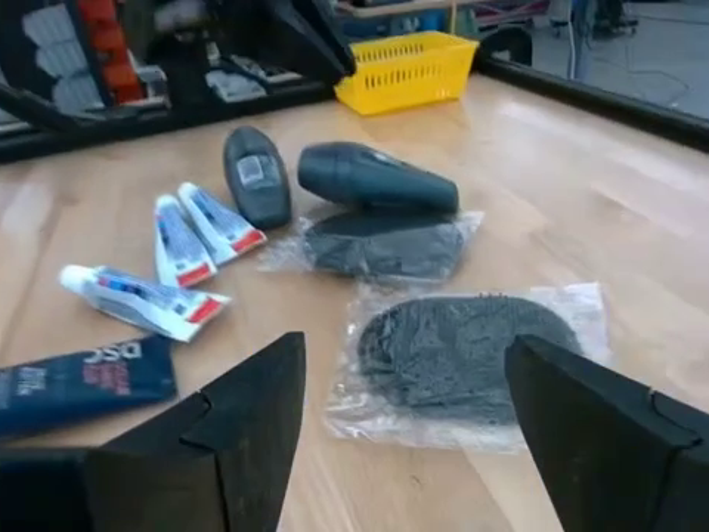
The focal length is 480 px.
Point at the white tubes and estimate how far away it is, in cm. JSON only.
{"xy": [144, 300], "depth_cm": 24.7}
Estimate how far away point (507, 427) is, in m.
0.183
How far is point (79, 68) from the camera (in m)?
1.694
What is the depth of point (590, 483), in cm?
7.5
